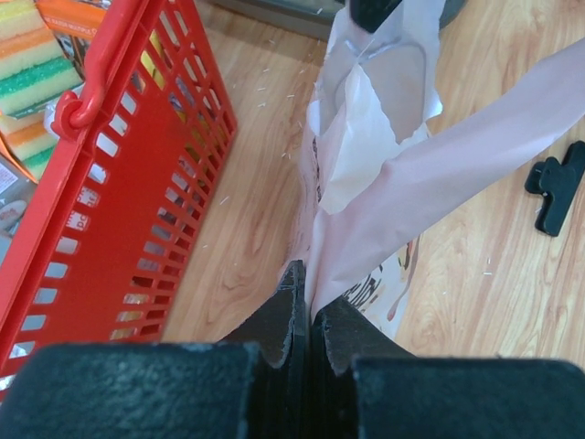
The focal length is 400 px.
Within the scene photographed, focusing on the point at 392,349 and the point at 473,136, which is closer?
the point at 392,349

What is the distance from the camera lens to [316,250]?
0.114 meters

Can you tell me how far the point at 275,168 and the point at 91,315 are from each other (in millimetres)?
236

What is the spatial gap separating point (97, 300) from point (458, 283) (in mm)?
310

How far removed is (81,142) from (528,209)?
15.01 inches

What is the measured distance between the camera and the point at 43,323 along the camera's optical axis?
228 millimetres

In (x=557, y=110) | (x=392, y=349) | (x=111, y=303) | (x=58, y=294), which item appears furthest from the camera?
(x=111, y=303)

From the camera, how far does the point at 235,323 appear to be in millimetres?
405

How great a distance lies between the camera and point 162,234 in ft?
1.151

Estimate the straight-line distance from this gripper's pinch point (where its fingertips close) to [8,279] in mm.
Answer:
148

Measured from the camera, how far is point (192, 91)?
1.058 ft

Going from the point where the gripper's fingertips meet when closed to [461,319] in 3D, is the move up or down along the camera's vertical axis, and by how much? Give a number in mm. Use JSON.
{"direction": "down", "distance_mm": 76}

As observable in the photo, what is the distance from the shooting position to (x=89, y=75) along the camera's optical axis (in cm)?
20.2

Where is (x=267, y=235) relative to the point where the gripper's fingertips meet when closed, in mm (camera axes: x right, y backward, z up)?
(-32, -272, 2)

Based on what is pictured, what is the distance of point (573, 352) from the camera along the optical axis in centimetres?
33.8

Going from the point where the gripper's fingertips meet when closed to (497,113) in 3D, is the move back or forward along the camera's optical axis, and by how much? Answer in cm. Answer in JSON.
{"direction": "back", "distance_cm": 4.2}

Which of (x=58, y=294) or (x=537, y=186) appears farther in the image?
(x=537, y=186)

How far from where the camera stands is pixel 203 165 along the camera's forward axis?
0.386m

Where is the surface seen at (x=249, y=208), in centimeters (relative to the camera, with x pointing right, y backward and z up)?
(-4.6, -43.2, 1.1)

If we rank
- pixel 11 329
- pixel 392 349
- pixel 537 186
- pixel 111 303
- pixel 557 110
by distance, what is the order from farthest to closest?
1. pixel 537 186
2. pixel 111 303
3. pixel 11 329
4. pixel 557 110
5. pixel 392 349

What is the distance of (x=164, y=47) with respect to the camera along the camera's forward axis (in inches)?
10.47

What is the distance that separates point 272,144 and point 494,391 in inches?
16.82

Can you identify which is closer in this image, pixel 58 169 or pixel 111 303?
pixel 58 169

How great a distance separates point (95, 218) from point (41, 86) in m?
0.157

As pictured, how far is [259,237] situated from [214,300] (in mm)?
80

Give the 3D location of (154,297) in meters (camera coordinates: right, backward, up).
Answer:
(-0.128, -0.371, -0.073)

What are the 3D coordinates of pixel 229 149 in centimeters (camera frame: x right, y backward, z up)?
(-6.9, -44.3, 7.7)
